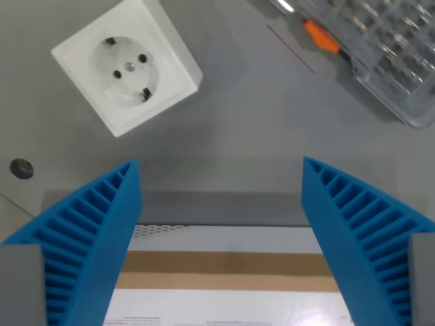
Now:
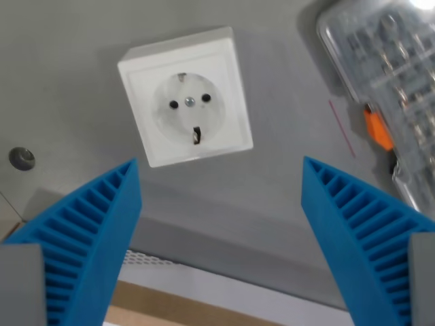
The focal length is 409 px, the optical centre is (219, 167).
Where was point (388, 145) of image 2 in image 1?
[333, 47]
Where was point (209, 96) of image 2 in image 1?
[144, 56]
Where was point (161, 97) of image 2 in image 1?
[102, 71]
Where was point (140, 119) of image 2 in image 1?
[88, 95]
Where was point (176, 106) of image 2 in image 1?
[120, 75]
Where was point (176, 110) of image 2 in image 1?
[121, 79]
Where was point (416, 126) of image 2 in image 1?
[354, 18]
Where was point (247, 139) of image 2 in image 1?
[188, 83]
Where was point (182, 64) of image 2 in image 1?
[103, 32]
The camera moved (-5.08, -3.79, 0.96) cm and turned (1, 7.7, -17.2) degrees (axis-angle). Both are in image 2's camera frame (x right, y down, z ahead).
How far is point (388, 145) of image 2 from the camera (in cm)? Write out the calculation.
Match in image 1: (333, 47)
Lens distortion: small
Without the rotation = (333, 47) rotated by (-1, -7.7, 17.2) degrees = (304, 88)
Disparity in x = 304 - 388 = -84 px
Pixels from centre = 304 - 219 = 85 px
Depth = (focal length × move right - pixels from centre × move ahead) / disparity = (409 × (-5.08) - 85 × 0.96) / (-84) = (-2077.72 - 81.6) / (-84) = -2159.32 / (-84) = 25.7 cm
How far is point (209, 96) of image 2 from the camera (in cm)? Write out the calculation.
Match in image 1: (144, 56)
Lens distortion: small
Without the rotation = (144, 56) rotated by (-1, -7.7, 17.2) degrees = (123, 35)
Disparity in x = 123 - 209 = -86 px
Pixels from centre = 123 - 219 = -96 px
Depth = (focal length × move right - pixels from centre × move ahead) / disparity = (409 × (-5.08) - (-96) × 0.96) / (-86) = (-2077.72 - (-92.16)) / (-86) = -1985.56 / (-86) = 23.1 cm
